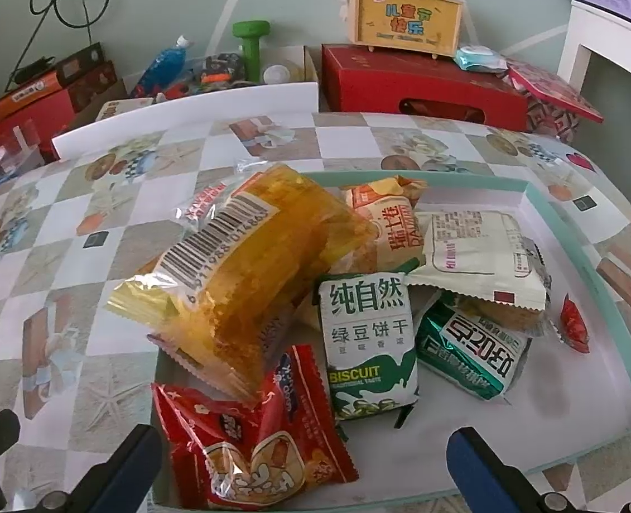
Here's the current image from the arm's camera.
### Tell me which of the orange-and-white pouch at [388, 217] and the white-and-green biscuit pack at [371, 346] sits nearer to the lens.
the white-and-green biscuit pack

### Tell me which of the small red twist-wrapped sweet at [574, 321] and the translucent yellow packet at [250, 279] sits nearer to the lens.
the translucent yellow packet

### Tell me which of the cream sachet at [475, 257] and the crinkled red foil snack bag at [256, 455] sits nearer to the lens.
the crinkled red foil snack bag

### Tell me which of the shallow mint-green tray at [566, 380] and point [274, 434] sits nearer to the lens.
point [274, 434]

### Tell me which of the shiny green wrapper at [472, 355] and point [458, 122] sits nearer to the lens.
the shiny green wrapper at [472, 355]

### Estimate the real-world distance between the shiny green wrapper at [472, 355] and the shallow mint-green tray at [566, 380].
around 0.088 metres

